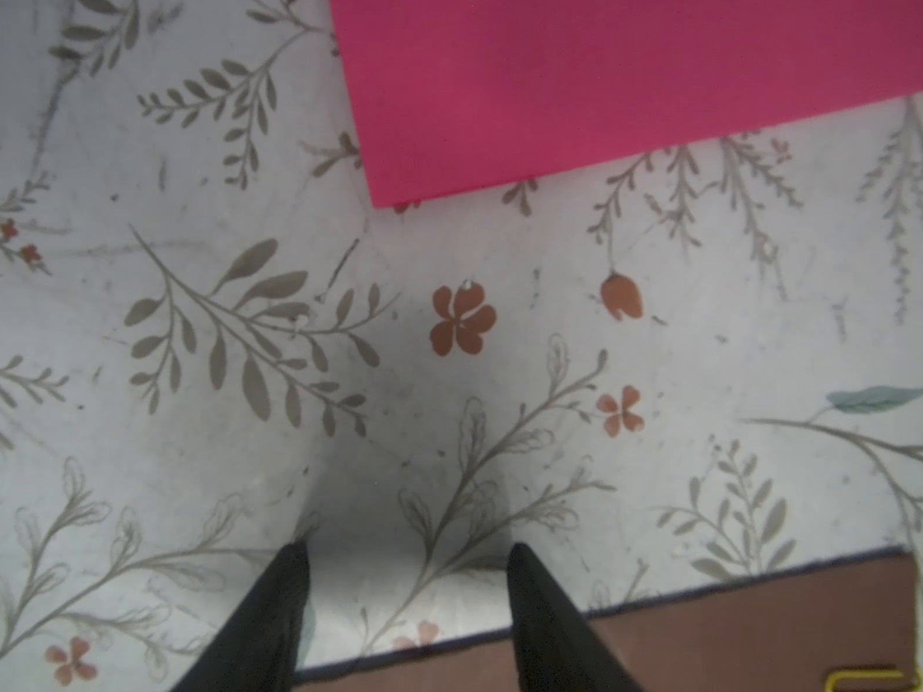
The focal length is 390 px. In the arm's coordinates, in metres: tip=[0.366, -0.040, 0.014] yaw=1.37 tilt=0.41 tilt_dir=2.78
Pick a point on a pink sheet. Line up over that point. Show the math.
Pink sheet: at (503, 87)
Where the gripper would land: (402, 555)
Gap right in the picture ~ 0.023 m
Gap up in the picture ~ 0.104 m
Picture right, in the arm's axes = (cos(yaw), sin(yaw)) = (cos(1.37), sin(1.37)) = (0.199, 0.980)
Picture up, in the arm's axes = (-sin(yaw), cos(yaw)) = (-0.980, 0.199)
Move = gap right * picture right + gap up * picture up = 0.023 * (0.199, 0.980) + 0.104 * (-0.980, 0.199) = (-0.097, 0.043) m
Target = tip + move = (0.366, -0.040) + (-0.097, 0.043) = (0.269, 0.003) m
Length of the move = sqrt((-0.097)**2 + 0.043**2) = 0.106 m
Lined up already (within 0.02 m)? 0.106 >= 0.02, so no
